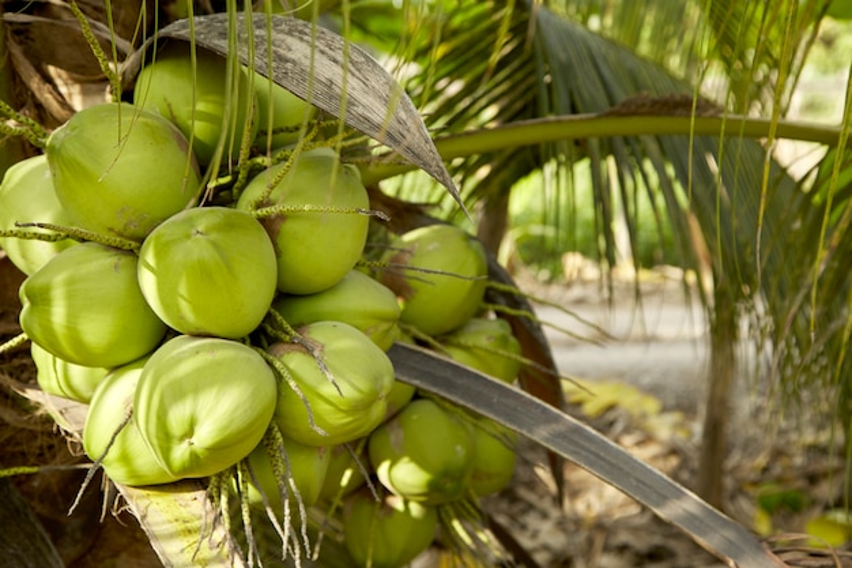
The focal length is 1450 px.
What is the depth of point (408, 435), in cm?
237.6
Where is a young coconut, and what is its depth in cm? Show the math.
Position in the image: (121, 169)
Opposite edges: (45, 149), (196, 191)
Apparent size = sqrt((196 - 45)**2 + (191 - 149)**2) = 157 px
Real size ~ 21.4 cm
Depth = focal length * real size / apparent size = 1450 * 21.4 / 157 = 197.6 cm
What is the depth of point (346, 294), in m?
2.12
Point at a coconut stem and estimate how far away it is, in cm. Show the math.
Position in the image: (316, 209)
Opposite edges: (253, 210), (387, 214)
Apparent size = sqrt((387 - 253)**2 + (214 - 210)**2) = 134 px
Real size ~ 18.3 cm
Depth = focal length * real size / apparent size = 1450 * 18.3 / 134 = 198.0 cm
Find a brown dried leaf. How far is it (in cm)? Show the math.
Position in the image: (323, 79)
Opposite edges: (184, 19), (462, 204)
Apparent size = sqrt((462 - 184)**2 + (204 - 19)**2) = 334 px
Real size ~ 43.7 cm
Depth = focal length * real size / apparent size = 1450 * 43.7 / 334 = 189.7 cm
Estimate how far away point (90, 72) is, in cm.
232.3
